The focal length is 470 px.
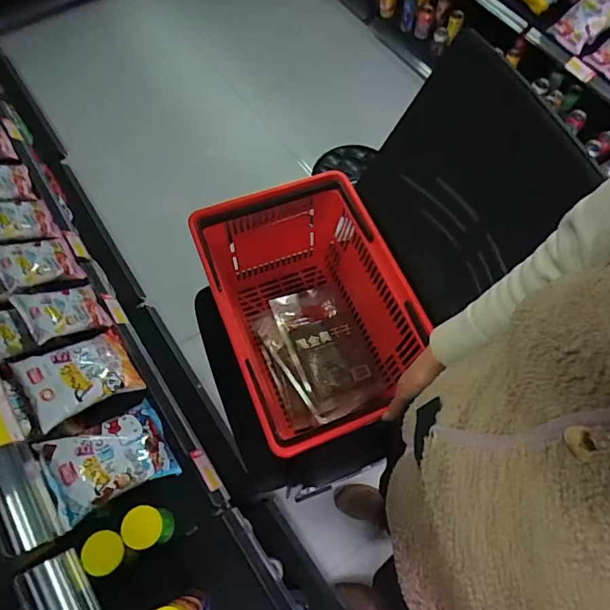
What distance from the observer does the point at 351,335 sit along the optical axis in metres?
0.997

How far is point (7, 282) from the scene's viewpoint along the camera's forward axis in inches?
39.44

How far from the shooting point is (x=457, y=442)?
0.336 m

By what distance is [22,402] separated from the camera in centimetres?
92.0

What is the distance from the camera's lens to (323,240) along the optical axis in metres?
1.054

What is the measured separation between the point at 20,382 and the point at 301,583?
32.00 inches

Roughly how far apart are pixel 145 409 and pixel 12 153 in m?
0.783

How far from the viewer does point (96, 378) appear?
95.2 centimetres

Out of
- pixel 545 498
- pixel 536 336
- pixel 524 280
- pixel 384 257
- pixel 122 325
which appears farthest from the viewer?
pixel 122 325

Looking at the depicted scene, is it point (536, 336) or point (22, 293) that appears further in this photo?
point (22, 293)

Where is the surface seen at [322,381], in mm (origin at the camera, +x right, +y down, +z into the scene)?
(35, 152, 941)

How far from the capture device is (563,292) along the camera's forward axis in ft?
0.963

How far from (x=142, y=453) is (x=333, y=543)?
0.613 metres

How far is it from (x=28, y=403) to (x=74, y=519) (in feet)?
0.811

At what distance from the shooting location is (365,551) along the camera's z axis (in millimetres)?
1250

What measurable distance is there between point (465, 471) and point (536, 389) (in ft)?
0.269

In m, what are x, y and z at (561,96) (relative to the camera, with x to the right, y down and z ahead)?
(0.975, -0.792, 1.795)

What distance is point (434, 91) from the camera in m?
0.834

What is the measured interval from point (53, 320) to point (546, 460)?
0.993 m

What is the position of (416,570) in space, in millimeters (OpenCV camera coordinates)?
(98, 235, 418)

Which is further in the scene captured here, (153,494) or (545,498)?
(153,494)

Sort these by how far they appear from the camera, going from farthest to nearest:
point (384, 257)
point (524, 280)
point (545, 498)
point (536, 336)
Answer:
1. point (384, 257)
2. point (524, 280)
3. point (536, 336)
4. point (545, 498)

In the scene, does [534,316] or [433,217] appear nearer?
[534,316]
